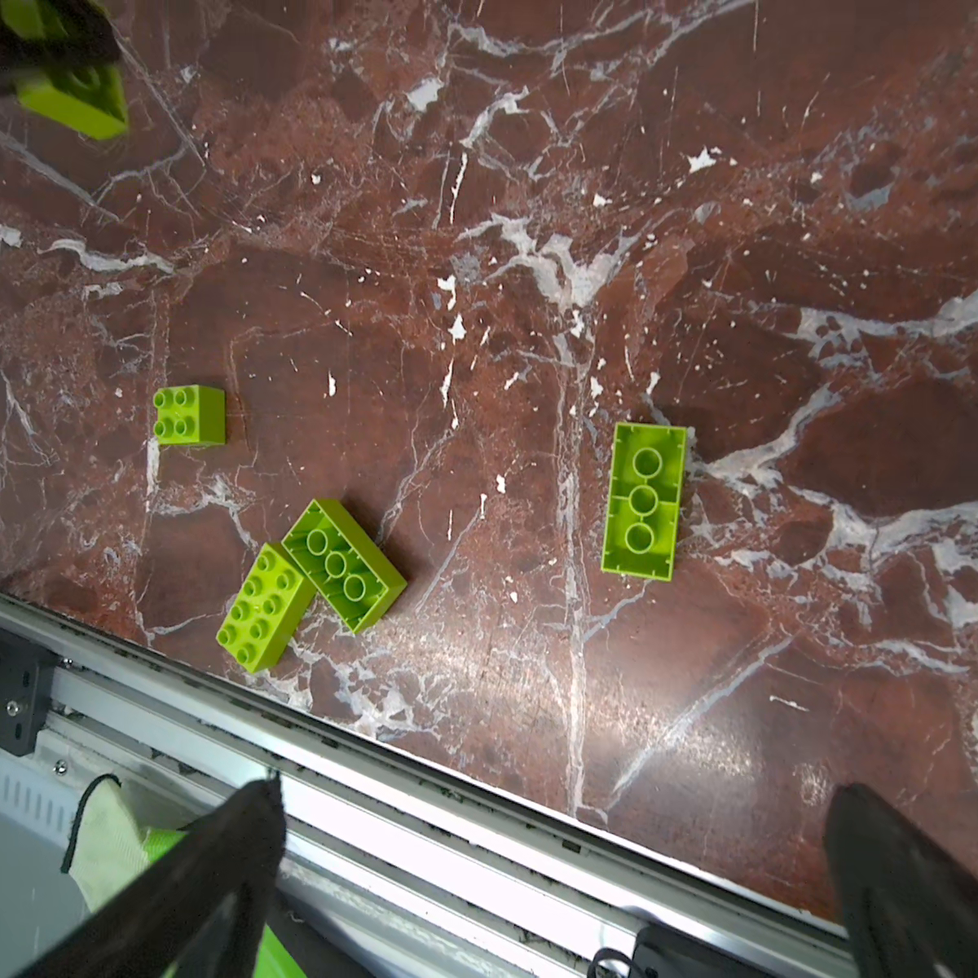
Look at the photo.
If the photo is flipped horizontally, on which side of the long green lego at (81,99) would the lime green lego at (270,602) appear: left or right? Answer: left
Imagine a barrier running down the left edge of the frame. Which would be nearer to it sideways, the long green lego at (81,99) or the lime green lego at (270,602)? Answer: the long green lego
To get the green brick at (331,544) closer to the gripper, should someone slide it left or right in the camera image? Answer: right
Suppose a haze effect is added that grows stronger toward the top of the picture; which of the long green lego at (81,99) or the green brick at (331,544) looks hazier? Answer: the long green lego
